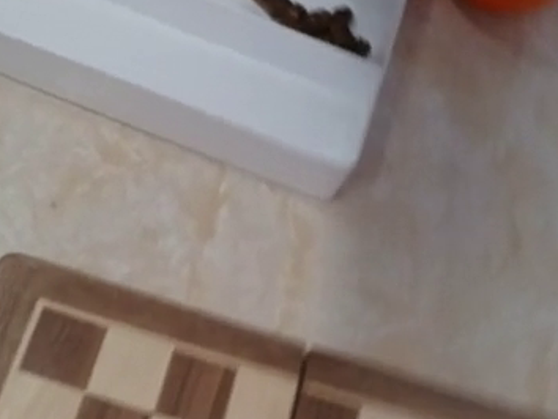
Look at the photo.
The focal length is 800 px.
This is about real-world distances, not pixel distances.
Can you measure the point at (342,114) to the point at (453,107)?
8 cm

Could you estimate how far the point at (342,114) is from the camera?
47 cm

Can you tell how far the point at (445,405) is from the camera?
37 cm

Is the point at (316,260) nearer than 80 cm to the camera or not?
yes

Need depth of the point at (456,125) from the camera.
49 cm

